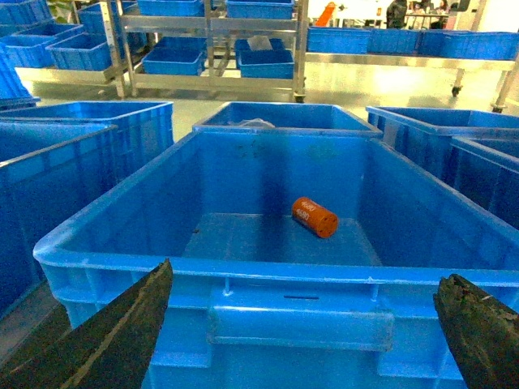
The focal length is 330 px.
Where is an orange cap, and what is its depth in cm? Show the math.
Location: (312, 215)
Endpoints: (294, 203), (335, 230)
Apparent size = √((335 - 294)² + (230 - 203)²) = 49 px
Physical size ≈ 8.7 cm
Depth = focal length · physical size / apparent size = 330 · 8.7 / 49 = 58.6 cm
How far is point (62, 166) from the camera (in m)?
0.450
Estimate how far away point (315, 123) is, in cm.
100.7
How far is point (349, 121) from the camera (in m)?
0.792
